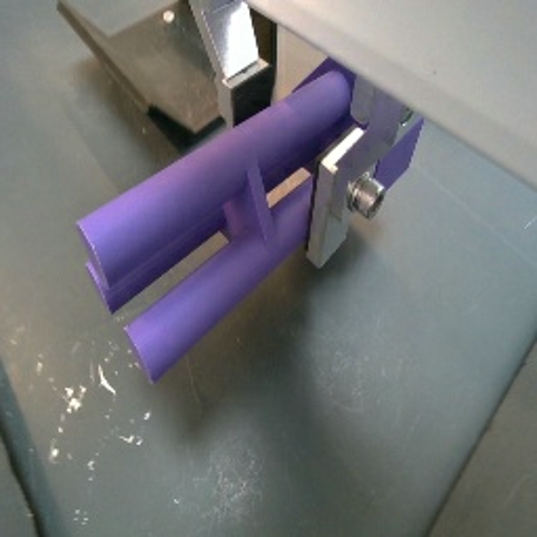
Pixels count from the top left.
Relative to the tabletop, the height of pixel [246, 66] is seven centimetres.
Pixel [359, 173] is seven centimetres above the tabletop.
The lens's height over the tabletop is fifteen centimetres.
